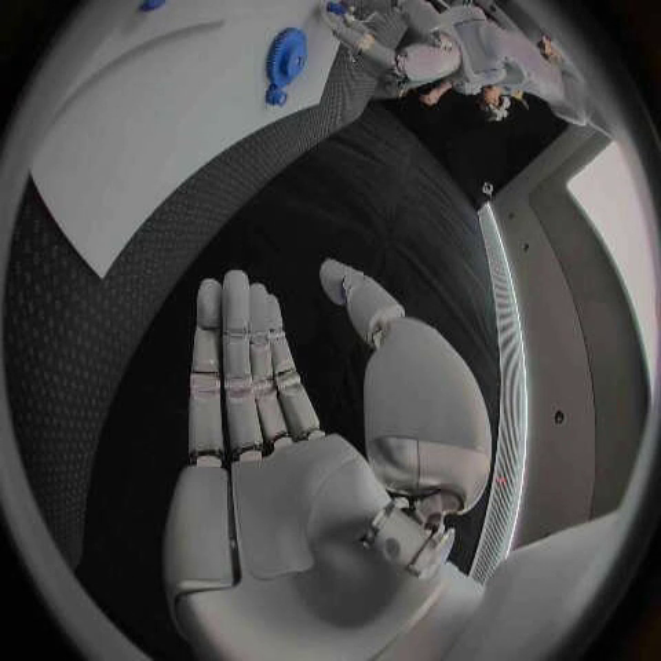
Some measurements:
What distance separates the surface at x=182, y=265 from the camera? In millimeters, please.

Approximately 189 mm.

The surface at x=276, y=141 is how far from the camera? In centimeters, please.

About 22.9 cm.

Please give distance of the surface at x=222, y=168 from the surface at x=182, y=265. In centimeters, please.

10.9 cm or so.

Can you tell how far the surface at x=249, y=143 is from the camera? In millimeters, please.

Maybe 181 mm.

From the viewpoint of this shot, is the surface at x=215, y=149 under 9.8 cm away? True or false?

false

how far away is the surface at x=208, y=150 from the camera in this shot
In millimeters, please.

130 mm.

